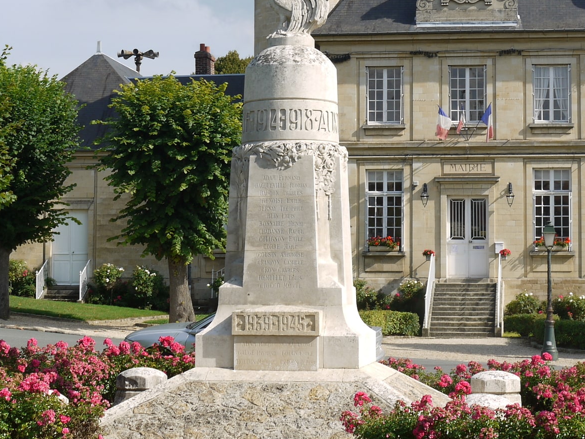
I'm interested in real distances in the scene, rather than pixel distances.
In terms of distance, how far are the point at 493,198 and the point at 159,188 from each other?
1043 cm

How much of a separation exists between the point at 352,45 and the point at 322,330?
2147cm

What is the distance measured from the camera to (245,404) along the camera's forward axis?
11.0 meters

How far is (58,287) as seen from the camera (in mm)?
36799

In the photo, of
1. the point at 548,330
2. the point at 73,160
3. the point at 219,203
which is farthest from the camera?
the point at 73,160

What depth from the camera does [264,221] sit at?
468 inches

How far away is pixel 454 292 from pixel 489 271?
135cm

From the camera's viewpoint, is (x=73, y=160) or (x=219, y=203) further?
(x=73, y=160)

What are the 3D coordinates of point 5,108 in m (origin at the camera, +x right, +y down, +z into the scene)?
(-6.06, -2.35, 21.78)

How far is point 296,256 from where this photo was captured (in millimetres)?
11794

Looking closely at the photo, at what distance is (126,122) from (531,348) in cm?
1246

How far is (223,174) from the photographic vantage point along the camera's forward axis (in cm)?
2827

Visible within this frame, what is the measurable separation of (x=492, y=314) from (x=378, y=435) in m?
21.8

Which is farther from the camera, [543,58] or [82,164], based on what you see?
[82,164]

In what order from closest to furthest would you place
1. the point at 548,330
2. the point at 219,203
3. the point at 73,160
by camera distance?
the point at 548,330 < the point at 219,203 < the point at 73,160

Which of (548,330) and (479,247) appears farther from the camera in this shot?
(479,247)

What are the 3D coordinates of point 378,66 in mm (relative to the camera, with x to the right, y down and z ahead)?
(2721, -4803, 32067)

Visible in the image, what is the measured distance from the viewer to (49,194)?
1190 inches

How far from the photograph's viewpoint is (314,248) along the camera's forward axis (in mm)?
11760

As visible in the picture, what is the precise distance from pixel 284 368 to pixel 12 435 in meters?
3.33

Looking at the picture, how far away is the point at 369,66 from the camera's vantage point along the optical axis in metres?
32.1

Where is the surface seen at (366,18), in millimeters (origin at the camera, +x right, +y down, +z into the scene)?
(2366, -6400, 32333)

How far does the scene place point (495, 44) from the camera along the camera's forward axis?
1241 inches
